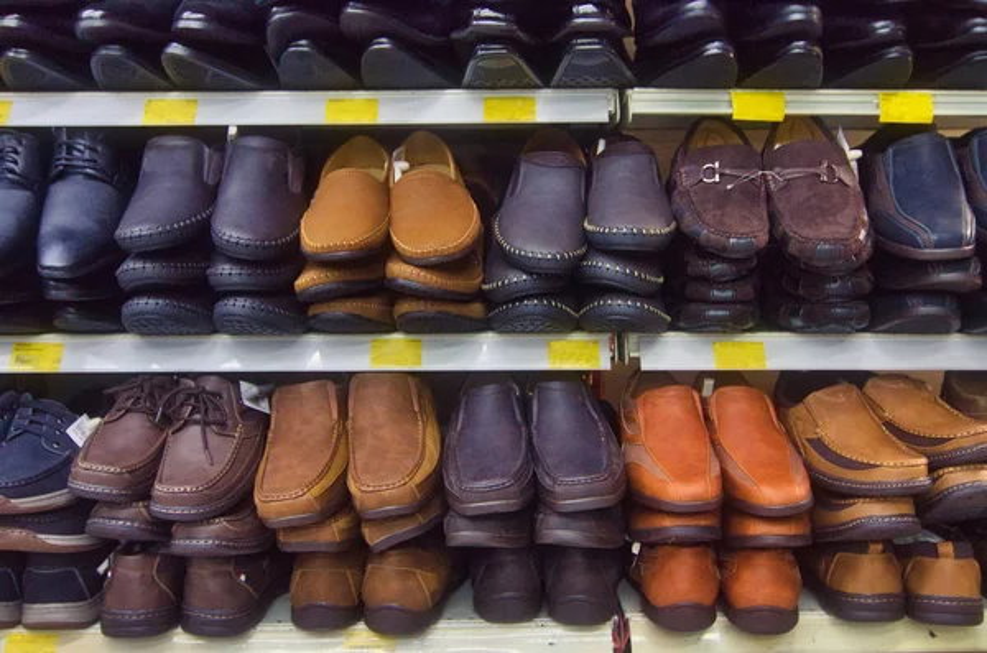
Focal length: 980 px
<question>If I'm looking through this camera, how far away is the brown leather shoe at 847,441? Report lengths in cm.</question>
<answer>112.7 cm</answer>
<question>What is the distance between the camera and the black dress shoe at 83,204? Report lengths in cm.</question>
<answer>112.6 cm</answer>
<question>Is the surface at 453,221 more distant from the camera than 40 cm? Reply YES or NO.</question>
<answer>YES</answer>
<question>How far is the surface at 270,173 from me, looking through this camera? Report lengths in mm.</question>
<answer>1129 mm</answer>
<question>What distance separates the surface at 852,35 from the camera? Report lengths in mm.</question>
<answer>1071 mm</answer>
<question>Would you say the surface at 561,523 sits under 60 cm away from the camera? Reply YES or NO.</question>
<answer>NO</answer>
